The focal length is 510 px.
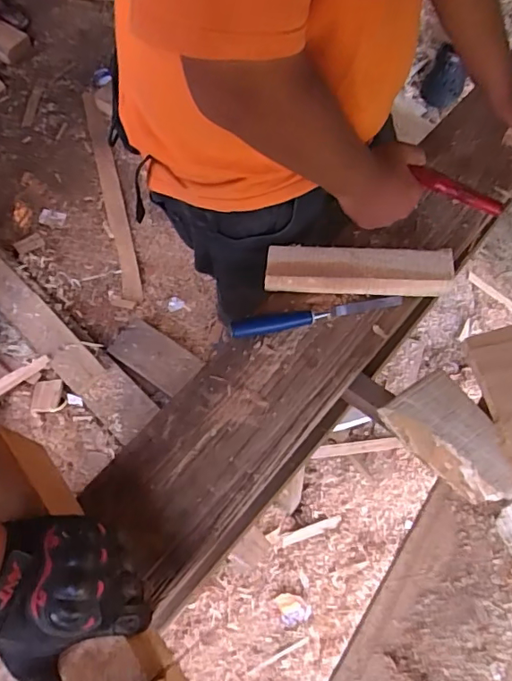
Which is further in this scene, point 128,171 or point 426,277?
point 128,171

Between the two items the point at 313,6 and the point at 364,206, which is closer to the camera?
the point at 313,6

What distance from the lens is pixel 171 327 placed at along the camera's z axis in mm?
1373

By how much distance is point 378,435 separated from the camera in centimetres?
123.4

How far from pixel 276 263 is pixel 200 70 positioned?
324mm

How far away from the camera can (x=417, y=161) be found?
2.083ft

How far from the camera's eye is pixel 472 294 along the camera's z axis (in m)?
1.377

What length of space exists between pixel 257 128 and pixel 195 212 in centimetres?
23.2

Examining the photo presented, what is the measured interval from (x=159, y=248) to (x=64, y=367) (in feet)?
1.486

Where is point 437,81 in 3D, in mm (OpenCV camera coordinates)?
(584, -835, 1650)

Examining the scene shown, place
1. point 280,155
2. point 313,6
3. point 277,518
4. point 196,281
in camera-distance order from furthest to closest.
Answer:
point 196,281
point 277,518
point 280,155
point 313,6

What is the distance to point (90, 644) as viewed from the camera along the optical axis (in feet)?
1.374

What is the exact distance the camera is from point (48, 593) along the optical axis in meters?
0.395

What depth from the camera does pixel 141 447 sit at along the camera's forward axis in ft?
1.975

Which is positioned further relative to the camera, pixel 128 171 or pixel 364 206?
pixel 128 171

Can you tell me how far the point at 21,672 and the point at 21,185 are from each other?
147.7cm

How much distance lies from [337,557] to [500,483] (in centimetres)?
75.4

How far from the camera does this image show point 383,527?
126.6cm

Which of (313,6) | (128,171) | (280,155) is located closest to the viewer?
(313,6)

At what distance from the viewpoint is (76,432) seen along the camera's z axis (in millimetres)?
1245

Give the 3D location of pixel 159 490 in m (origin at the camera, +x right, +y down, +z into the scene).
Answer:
(-0.110, 0.172, 0.586)

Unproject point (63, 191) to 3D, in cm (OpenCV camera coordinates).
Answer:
(-58.2, -45.0, 154.6)

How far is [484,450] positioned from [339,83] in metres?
0.413
